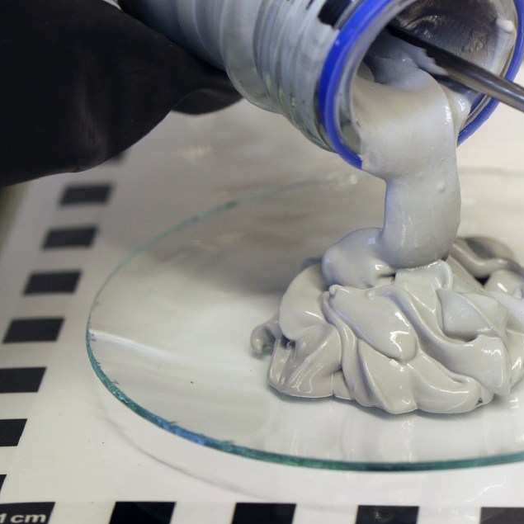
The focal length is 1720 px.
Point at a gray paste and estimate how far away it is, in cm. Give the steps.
Position in the image: (416, 276)
Edge pixels: (403, 44), (422, 408)
Span in pixels = √((422 − 403)² + (408 − 44)²) = 364 px
True span ≈ 6.0 cm
Distance = focal length × true span ÷ span in pixels = 1720 × 6.0 ÷ 364 = 28.4 cm
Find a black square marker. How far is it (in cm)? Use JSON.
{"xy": [141, 516], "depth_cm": 27.5}
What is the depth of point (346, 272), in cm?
29.5
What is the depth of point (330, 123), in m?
0.272
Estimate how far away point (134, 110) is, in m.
0.307
